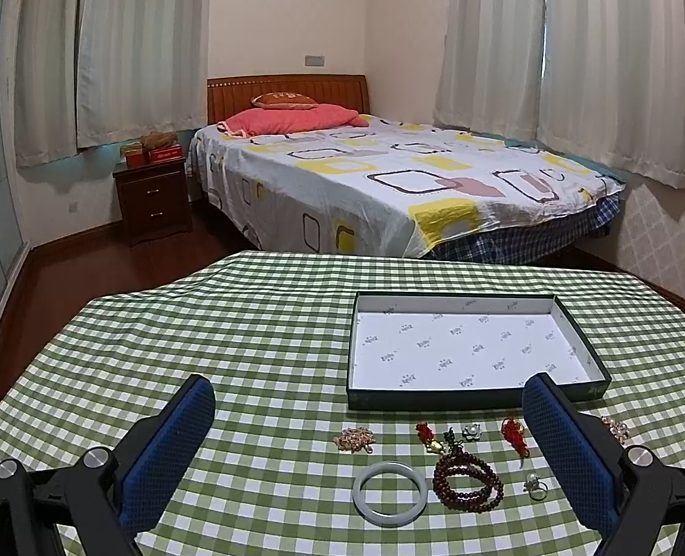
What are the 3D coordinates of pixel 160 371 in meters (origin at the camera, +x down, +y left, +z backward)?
(0.125, 0.246, -0.448)

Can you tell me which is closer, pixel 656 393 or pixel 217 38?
pixel 656 393

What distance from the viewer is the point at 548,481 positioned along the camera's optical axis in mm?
291

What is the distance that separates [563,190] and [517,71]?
907mm

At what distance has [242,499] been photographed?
0.297 meters

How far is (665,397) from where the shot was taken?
13.84 inches

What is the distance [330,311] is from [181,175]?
6.171ft

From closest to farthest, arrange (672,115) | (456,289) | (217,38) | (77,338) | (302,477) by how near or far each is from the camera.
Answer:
(302,477), (77,338), (456,289), (672,115), (217,38)

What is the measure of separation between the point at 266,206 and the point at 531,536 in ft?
4.341

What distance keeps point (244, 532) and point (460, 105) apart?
2.399m

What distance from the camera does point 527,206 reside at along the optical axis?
101.4cm

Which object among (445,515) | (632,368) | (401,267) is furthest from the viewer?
(401,267)

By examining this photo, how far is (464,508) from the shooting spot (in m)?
0.280

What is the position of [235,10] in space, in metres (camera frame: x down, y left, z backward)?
(-1.902, 0.808, -2.091)

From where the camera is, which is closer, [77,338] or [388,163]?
[77,338]

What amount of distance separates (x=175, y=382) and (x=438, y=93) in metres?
2.403

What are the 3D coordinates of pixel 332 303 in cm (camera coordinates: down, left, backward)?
(4.1, 1.7, -60.0)

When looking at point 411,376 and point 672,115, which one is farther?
point 672,115

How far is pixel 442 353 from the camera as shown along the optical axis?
48.1 cm

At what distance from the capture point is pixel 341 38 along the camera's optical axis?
8.623 feet

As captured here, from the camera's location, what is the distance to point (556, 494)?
27.5 centimetres

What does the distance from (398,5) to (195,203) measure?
215.6 cm

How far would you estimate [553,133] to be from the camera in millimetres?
1659
